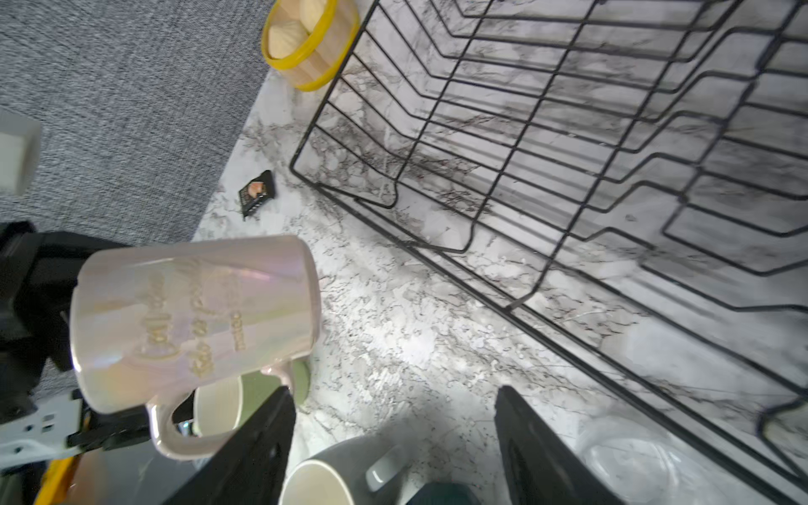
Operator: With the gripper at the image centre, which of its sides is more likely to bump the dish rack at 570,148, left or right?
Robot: right
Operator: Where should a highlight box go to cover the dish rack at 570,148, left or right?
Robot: right
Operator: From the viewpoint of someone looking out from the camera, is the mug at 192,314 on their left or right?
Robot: left
